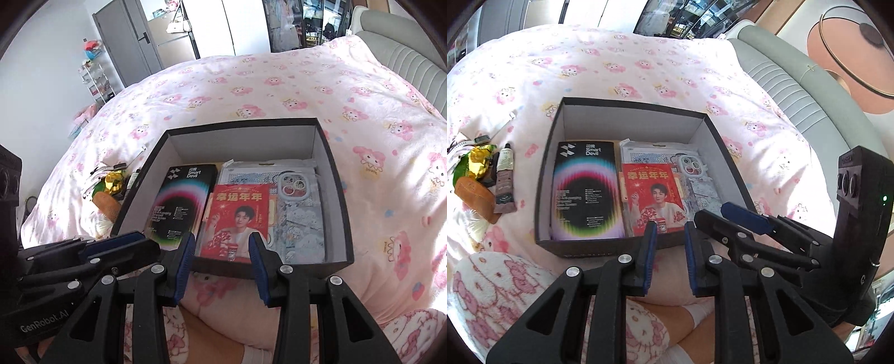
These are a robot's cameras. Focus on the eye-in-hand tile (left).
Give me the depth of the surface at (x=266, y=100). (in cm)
48.9 centimetres
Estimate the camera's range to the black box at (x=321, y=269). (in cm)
13.0 centimetres
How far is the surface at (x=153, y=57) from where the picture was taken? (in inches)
70.4 inches
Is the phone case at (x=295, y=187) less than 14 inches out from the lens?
Yep
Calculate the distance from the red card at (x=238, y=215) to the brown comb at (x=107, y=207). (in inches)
12.8 inches
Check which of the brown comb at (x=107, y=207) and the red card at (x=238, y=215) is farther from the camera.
The brown comb
